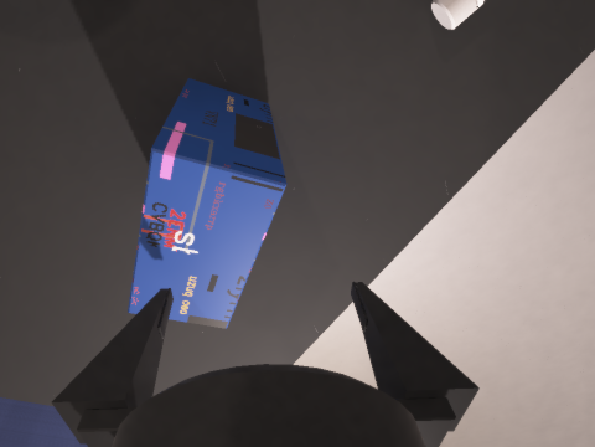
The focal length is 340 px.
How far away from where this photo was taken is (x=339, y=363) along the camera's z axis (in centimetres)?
189.0

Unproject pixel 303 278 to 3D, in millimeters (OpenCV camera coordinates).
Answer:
(4, 47, 288)

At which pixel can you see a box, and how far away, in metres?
[207, 204], 0.120 metres

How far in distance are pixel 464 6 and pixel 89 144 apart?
21.4 cm

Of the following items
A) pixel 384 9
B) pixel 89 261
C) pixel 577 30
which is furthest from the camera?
pixel 89 261

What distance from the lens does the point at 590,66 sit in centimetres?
109.9

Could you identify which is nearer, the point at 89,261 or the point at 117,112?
the point at 117,112

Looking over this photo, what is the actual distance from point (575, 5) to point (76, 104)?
27.5cm

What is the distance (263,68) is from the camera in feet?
0.612

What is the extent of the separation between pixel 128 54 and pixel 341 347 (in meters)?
1.817

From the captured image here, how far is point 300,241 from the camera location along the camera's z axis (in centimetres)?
26.3

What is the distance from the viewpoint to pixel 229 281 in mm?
144

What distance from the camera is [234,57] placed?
0.594 ft

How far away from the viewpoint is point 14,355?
0.986 ft

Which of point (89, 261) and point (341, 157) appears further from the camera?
point (89, 261)

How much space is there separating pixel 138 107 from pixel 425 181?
0.637ft

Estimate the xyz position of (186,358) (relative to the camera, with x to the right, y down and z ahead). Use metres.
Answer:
(-0.114, 0.138, 0.334)

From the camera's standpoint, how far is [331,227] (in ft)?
0.851
